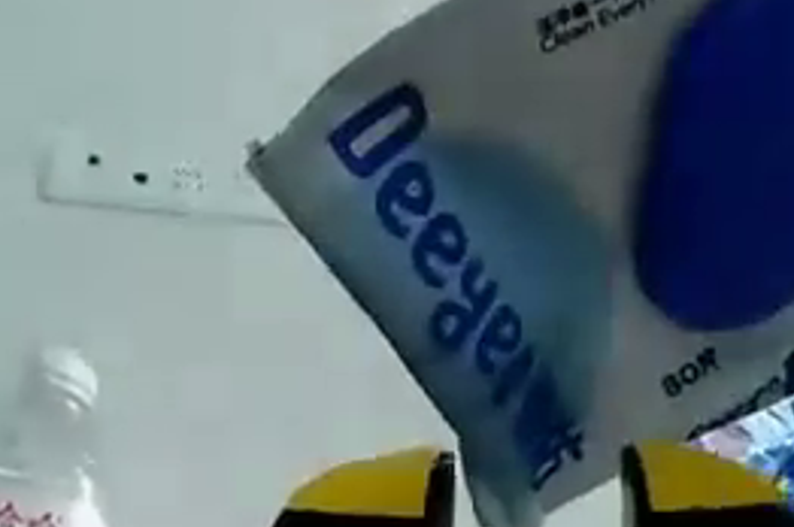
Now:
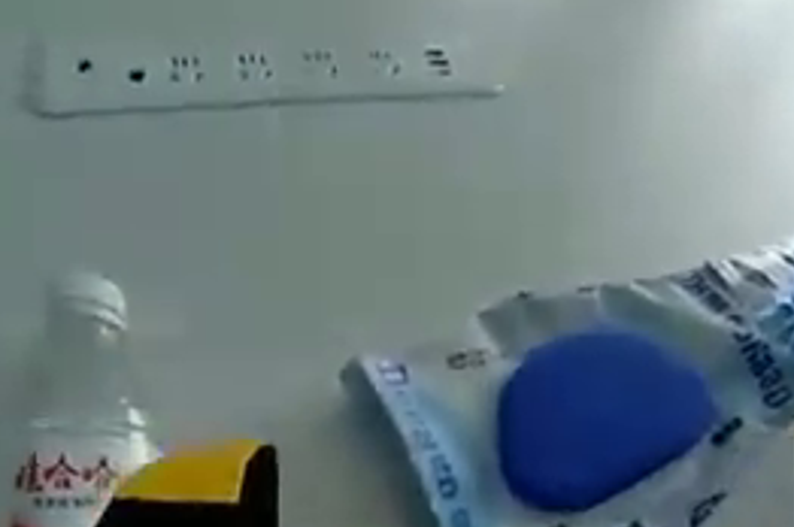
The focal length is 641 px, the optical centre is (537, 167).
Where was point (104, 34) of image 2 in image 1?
[119, 132]
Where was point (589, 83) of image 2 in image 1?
hidden
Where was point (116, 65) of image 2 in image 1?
[123, 164]
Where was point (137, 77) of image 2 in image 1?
[141, 179]
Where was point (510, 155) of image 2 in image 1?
hidden
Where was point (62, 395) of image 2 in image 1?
[22, 451]
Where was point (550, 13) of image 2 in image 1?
hidden
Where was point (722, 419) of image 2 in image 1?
out of view
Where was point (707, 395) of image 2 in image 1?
out of view
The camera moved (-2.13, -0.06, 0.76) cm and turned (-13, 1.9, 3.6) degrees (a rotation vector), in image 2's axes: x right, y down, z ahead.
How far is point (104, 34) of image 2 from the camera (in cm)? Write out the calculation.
In image 1: (119, 132)
Lens distortion: too large to triangulate
Depth ~ 31.2 cm
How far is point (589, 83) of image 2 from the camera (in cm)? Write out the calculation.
In image 1: hidden, so can't triangulate
Depth ~ 49.0 cm
